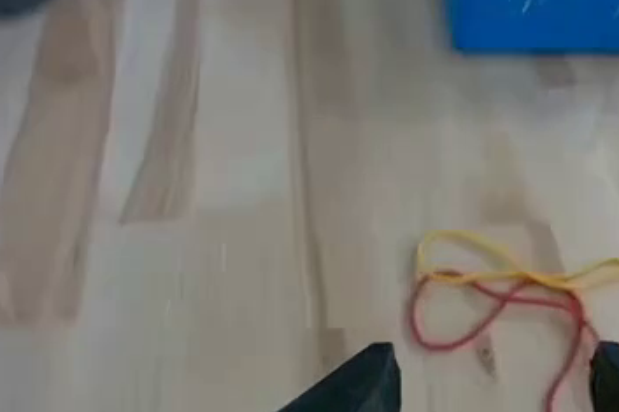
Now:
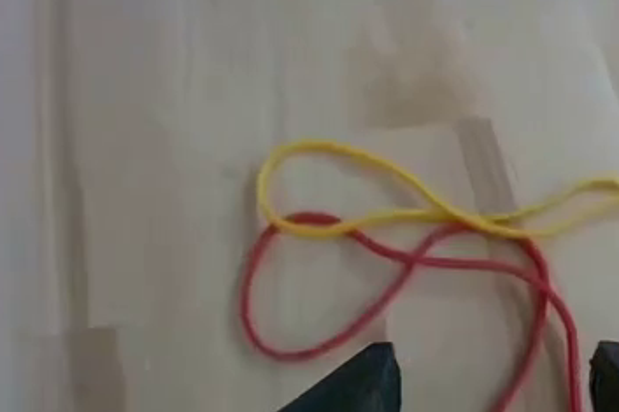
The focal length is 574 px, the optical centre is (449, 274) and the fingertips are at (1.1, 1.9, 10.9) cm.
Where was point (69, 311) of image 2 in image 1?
[317, 317]
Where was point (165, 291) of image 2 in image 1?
[368, 310]
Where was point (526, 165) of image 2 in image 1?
[571, 250]
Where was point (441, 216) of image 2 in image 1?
[521, 275]
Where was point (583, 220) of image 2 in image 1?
[604, 281]
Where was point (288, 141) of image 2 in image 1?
[433, 230]
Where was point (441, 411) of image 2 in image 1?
[522, 383]
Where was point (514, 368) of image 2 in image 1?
[565, 362]
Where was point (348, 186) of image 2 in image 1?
[468, 257]
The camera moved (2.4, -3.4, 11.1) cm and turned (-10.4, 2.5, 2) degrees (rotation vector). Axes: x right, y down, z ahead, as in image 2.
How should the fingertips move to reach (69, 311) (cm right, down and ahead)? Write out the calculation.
Same point in image 1: (317, 317)
Lens distortion: small
Without the rotation = (317, 317) rotated by (10.4, -2.5, -2) degrees = (290, 218)
Shift in x = 290 - 69 = 221 px
Pixels from centre = 290 - 449 = -159 px
Depth = (focal length * move right - pixels from centre * move ahead) / shift = (574 * 2.4 - (-159) * 11.1) / 221 = (1377.6 - (-1764.9)) / 221 = 3142.5 / 221 = 14.2 cm
Right of the camera = (x - centre x) * depth / focal length = (69 - 449) * 14.2 / 574 = -9.4 cm
Down from the camera = (y - centre y) * depth / focal length = (311 - 274) * 14.2 / 574 = 0.9 cm
Offset = (right, down, depth) - fingertips = (-9.4, 0.9, 14.2) - (1.1, 1.9, 10.9) = (-10.5, -1.0, 3.3) cm
Between the fingers? no
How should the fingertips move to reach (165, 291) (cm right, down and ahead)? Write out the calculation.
Same point in image 1: (368, 310)
Lens distortion: small
Without the rotation = (368, 310) rotated by (10.4, -2.5, -2) degrees = (341, 209)
Shift in x = 341 - 165 = 176 px
Pixels from centre = 341 - 449 = -108 px
Depth = (focal length * move right - pixels from centre * move ahead) / shift = (574 * 2.4 - (-108) * 11.1) / 176 = (1377.6 - (-1198.8)) / 176 = 2576.4 / 176 = 14.6 cm
Right of the camera = (x - centre x) * depth / focal length = (165 - 449) * 14.6 / 574 = -7.2 cm
Down from the camera = (y - centre y) * depth / focal length = (291 - 274) * 14.6 / 574 = 0.4 cm
Offset = (right, down, depth) - fingertips = (-7.2, 0.4, 14.6) - (1.1, 1.9, 10.9) = (-8.3, -1.5, 3.7) cm
Between the fingers? no
